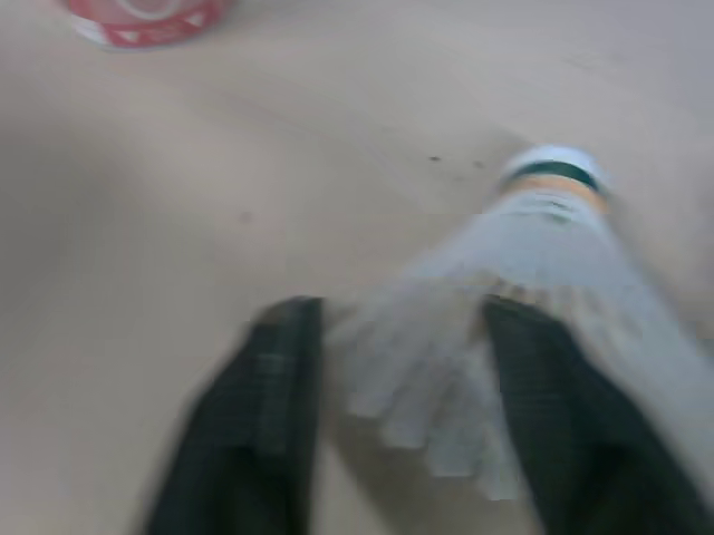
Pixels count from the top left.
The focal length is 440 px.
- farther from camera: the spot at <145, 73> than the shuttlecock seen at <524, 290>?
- yes
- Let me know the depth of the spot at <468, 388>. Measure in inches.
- 3.5 inches
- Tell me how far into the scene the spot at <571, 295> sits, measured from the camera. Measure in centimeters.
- 9.6 centimeters
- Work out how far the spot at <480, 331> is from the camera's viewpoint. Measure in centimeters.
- 9.6 centimeters
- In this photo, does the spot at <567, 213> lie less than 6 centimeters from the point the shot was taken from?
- no
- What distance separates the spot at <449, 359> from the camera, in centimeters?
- 9.3 centimeters
